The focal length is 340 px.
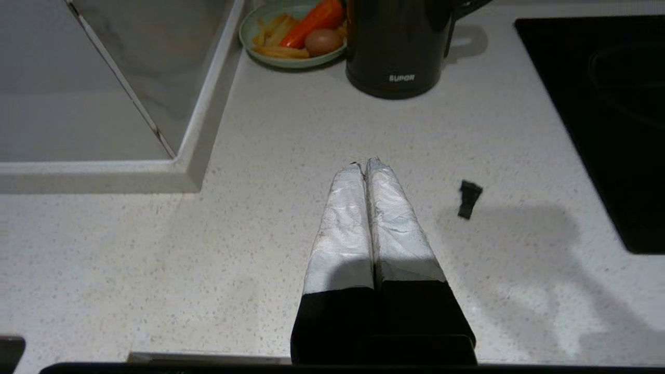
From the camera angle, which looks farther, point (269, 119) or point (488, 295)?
point (269, 119)

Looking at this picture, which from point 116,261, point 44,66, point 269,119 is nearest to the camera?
point 44,66

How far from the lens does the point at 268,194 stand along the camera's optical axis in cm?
39.3

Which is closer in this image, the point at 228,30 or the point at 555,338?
the point at 555,338

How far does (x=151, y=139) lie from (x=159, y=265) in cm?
13.1

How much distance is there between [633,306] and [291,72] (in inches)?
19.37

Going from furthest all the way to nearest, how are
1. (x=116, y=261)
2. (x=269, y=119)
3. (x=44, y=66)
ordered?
(x=269, y=119) > (x=116, y=261) > (x=44, y=66)

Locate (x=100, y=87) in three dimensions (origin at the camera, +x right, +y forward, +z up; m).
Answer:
(-0.202, 0.291, 0.093)

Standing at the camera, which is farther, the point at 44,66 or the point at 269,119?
the point at 269,119

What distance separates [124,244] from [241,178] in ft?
0.47

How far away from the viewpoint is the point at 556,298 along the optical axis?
1.030 feet

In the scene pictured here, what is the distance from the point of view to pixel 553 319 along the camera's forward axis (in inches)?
11.99

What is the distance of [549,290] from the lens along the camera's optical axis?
12.56 inches

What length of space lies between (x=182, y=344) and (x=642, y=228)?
0.47m

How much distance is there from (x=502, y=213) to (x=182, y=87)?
38.8cm

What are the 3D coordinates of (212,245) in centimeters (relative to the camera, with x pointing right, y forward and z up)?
(-12.8, 35.9, -5.5)

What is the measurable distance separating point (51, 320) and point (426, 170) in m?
0.42

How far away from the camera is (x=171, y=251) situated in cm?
35.9

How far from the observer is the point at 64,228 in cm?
38.3

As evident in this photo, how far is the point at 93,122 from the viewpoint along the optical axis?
32.7 cm

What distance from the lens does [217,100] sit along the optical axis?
1.501ft

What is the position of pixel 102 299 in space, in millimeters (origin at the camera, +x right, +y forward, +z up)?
(-229, 334, -105)

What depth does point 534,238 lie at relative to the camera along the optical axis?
34.9cm
